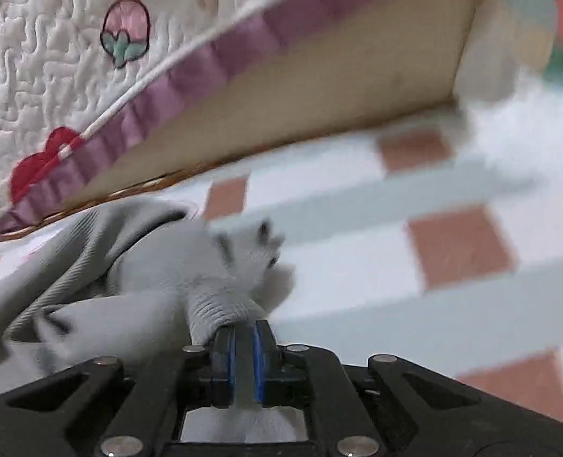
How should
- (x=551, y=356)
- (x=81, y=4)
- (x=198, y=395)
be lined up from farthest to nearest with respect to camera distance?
1. (x=81, y=4)
2. (x=551, y=356)
3. (x=198, y=395)

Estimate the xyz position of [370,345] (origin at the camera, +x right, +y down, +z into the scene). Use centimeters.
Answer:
(5.5, 7.0, 23.0)

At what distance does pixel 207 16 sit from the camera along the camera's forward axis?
1.144 feet

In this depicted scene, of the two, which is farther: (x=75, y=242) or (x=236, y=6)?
(x=236, y=6)

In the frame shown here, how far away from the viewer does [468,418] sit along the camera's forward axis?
0.062 m

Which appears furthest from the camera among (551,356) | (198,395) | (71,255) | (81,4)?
(81,4)

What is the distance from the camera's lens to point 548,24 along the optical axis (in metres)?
0.304

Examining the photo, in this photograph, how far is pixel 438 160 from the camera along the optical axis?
0.344m

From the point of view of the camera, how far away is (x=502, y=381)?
182 millimetres

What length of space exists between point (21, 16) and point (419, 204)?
46.5 centimetres

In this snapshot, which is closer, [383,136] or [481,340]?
[481,340]

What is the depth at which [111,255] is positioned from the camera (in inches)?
10.20

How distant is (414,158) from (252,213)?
0.161 m

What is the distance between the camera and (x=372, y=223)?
1.018 ft

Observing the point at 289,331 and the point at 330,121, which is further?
the point at 330,121

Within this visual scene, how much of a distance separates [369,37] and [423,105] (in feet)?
0.350

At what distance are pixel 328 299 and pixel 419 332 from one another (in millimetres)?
68

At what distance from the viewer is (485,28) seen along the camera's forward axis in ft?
1.117

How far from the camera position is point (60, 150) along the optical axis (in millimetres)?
450

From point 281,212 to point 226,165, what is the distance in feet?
0.439

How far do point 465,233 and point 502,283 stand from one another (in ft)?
0.175

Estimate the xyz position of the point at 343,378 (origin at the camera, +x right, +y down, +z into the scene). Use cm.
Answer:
(1.4, 3.3, 8.3)

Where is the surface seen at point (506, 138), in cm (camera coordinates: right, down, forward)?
(21.3, -8.5, 32.5)
